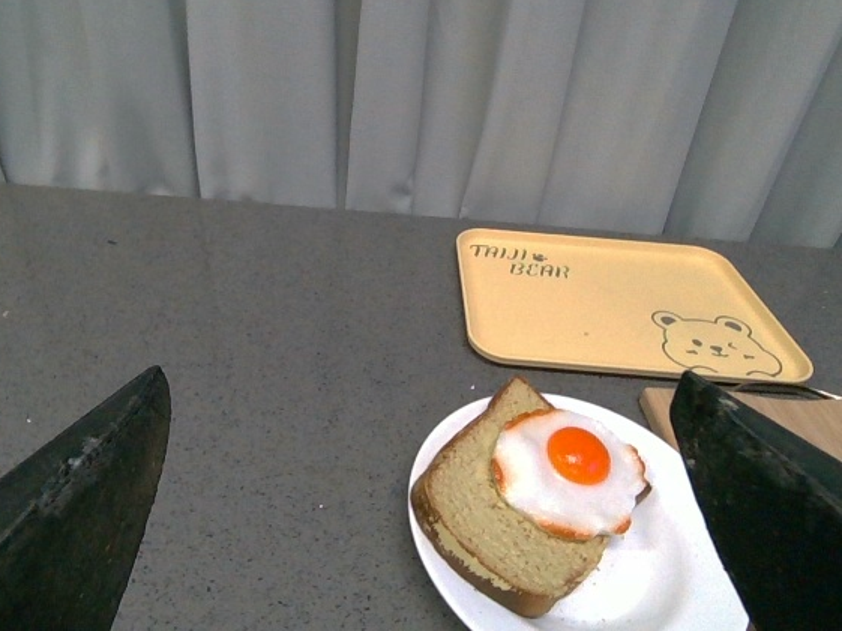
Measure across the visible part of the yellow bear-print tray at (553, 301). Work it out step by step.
Real span: about 31.6 cm
Edge pixels: (463, 294), (774, 319)
Span in the image = sqrt((774 - 463)^2 + (319 - 294)^2) = 312 px
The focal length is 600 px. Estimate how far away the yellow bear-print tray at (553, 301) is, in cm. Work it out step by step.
Distance from the camera = focal length * real span / span in the image = 600 * 31.6 / 312 = 60.8 cm
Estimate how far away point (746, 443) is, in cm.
8.0
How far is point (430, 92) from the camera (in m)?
0.677
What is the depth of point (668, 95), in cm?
65.1
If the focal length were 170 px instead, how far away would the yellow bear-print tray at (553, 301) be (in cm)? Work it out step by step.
Distance from the camera = focal length * real span / span in the image = 170 * 31.6 / 312 = 17.2 cm
